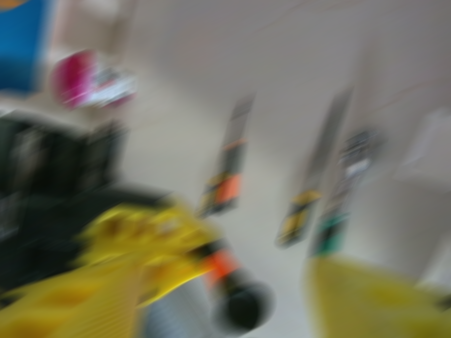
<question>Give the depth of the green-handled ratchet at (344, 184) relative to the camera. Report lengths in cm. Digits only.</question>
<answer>26.8</answer>
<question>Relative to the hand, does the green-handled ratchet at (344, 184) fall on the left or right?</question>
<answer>right</answer>
